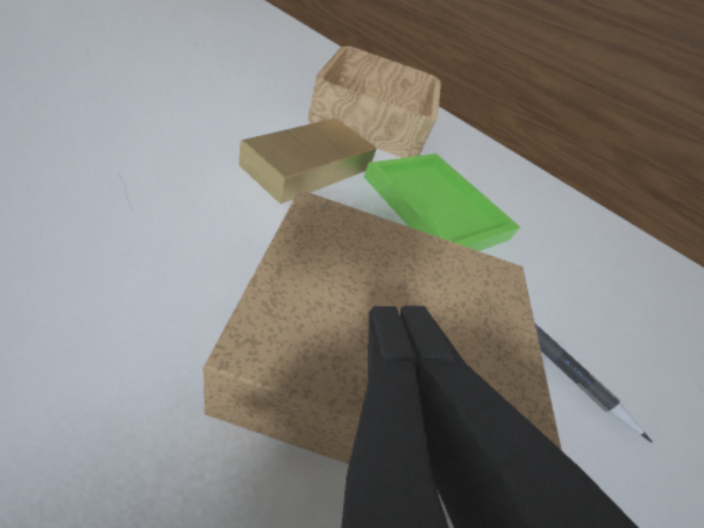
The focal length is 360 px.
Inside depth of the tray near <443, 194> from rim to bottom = 0.8 cm
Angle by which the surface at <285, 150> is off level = 0 deg
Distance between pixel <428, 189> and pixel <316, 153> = 9.3 cm
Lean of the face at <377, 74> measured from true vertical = 0 deg
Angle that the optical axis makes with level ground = 45 deg
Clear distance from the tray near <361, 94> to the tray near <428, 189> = 1.2 cm
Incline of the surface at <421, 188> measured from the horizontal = 0 deg
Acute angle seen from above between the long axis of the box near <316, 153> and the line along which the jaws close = 44 deg
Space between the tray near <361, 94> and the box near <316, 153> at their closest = 1.4 cm
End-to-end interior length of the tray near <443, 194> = 8.3 cm
